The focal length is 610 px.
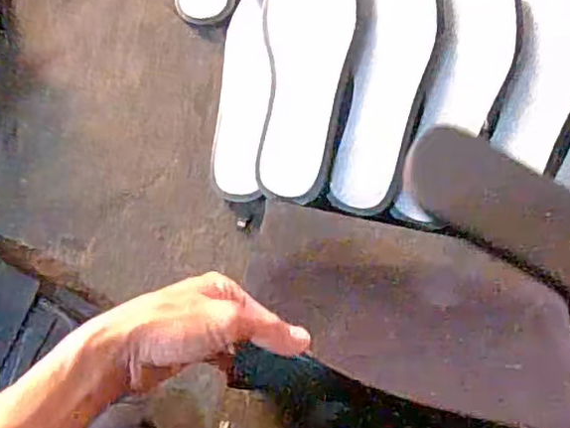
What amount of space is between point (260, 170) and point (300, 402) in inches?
8.35

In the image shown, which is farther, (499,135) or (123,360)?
(499,135)

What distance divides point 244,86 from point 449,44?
0.671 feet

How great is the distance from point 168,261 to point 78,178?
0.424 feet

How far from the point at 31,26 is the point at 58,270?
275 mm

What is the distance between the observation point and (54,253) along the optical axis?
1.944ft

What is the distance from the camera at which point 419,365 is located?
535mm

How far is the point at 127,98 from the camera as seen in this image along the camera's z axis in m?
0.648

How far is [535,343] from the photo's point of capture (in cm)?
50.8

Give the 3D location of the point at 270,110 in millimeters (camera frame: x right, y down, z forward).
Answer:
(-14, -99, 582)

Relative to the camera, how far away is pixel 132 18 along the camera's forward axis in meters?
0.678

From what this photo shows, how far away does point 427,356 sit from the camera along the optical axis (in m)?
0.534

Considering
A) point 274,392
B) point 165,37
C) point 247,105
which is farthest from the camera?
point 165,37

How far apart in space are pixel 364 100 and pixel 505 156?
0.462ft

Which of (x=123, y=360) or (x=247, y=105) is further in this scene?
(x=247, y=105)

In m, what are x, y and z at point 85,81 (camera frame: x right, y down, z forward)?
(-0.212, -0.141, 0.649)

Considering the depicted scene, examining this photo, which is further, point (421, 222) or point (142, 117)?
point (142, 117)

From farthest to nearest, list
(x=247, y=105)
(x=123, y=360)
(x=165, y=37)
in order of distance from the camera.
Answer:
(x=165, y=37) → (x=247, y=105) → (x=123, y=360)

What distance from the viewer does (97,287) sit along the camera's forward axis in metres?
0.584

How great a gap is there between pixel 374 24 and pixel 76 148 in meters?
0.326

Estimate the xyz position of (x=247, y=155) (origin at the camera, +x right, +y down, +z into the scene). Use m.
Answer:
(-0.036, -0.057, 0.591)

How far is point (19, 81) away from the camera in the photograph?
63.3 cm

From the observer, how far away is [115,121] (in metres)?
0.640
